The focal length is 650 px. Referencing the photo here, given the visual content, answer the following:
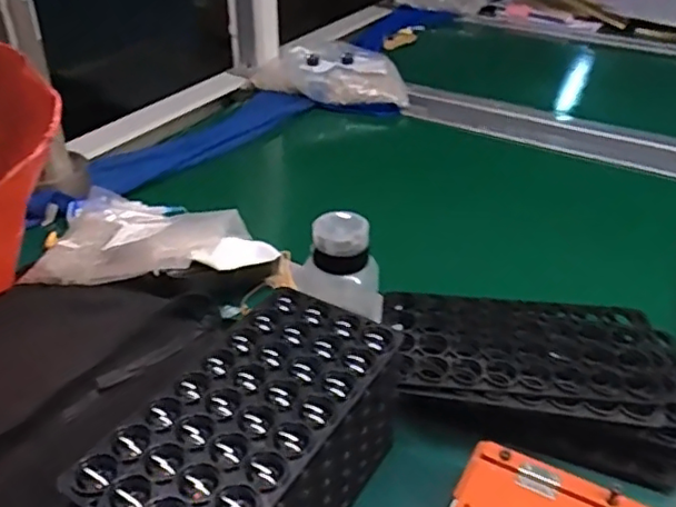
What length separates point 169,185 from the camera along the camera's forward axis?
0.822m

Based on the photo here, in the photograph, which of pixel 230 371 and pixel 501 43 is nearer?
pixel 230 371

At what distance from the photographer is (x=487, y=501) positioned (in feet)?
1.286

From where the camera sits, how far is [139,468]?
333 mm

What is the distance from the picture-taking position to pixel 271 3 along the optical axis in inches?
42.16

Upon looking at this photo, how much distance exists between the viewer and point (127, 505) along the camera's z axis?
12.49 inches

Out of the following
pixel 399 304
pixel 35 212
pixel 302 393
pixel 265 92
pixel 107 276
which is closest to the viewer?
pixel 302 393

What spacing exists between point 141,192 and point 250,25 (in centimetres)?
47.0

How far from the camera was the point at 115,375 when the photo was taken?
1.563 ft

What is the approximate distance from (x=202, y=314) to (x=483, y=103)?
69.7 cm

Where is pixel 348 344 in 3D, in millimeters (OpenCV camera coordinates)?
(7, 57, 411)

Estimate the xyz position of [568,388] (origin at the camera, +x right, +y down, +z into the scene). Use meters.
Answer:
(0.158, 0.093, 0.448)

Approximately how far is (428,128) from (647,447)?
61.2 centimetres

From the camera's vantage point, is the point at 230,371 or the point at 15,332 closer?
the point at 230,371

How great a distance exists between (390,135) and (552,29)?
0.554 meters

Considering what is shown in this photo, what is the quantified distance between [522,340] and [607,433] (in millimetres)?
84

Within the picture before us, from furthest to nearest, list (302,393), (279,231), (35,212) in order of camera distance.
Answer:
(279,231)
(35,212)
(302,393)

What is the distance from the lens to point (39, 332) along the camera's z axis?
1.634 ft

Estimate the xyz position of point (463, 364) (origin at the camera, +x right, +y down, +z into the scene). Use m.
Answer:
(0.088, 0.078, 0.462)

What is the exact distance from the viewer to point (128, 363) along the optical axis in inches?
19.16

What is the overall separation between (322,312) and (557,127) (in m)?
0.699

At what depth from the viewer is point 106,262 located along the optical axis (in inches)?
24.21

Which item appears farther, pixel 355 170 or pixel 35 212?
pixel 355 170
